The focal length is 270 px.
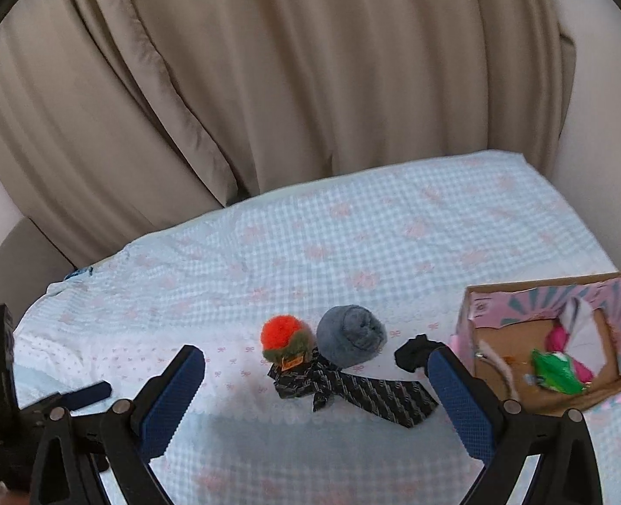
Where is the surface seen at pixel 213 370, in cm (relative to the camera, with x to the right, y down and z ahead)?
(-17.1, 20.3, 41.1)

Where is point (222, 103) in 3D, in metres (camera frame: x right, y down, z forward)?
(-0.242, -0.416, 0.630)

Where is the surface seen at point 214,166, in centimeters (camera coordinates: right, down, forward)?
(-27.1, -24.8, 69.6)

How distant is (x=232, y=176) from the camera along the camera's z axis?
76.5cm

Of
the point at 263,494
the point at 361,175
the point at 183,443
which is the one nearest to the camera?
the point at 263,494

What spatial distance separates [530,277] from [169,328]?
28.22 inches

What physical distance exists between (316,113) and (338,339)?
60.3cm

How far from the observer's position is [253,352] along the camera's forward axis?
16.49 inches

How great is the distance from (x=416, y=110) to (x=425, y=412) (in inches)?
26.46

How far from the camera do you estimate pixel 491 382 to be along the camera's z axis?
263 mm

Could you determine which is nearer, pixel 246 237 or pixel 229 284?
pixel 229 284

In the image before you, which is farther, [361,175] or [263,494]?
[361,175]

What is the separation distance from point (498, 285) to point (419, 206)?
27.5cm

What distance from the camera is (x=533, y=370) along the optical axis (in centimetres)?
21.7

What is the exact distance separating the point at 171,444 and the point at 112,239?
0.951 m

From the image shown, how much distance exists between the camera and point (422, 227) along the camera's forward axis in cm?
47.7

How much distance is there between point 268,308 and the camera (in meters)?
0.471

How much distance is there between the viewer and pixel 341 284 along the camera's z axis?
1.511ft

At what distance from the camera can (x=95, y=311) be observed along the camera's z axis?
0.635 m

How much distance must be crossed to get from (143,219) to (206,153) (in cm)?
39.6

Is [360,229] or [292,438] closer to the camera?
[292,438]

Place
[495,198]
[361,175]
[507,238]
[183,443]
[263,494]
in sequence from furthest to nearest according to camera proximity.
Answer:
[361,175], [495,198], [507,238], [183,443], [263,494]

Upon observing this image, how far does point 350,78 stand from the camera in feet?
1.813
